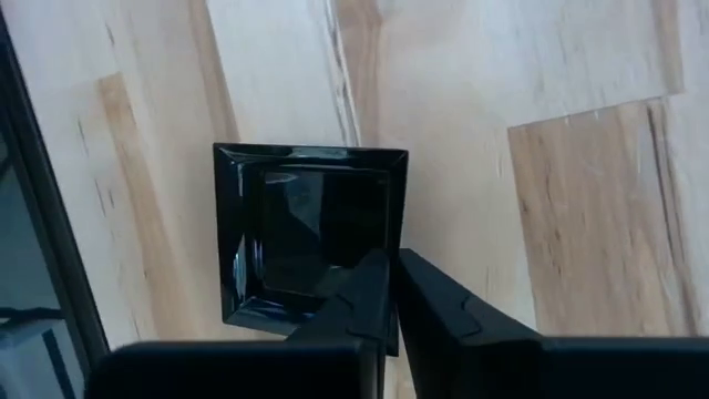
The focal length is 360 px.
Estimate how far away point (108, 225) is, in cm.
15.4
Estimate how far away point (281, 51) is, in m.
0.121
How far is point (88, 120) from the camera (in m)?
0.148
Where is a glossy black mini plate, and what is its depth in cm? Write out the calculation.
Position in the image: (311, 198)
Endpoints: (218, 237), (399, 243)
Span in the image = sqrt((399 - 218)^2 + (243 - 237)^2) = 181 px
True span ≈ 6.3 cm
Distance = focal length * true span / span in the image = 360 * 6.3 / 181 = 12.5 cm
